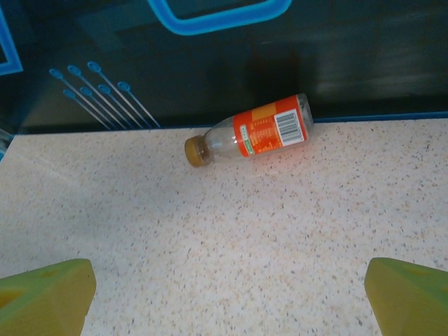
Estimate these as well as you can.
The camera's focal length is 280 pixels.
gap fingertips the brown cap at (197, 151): 0.26 meters
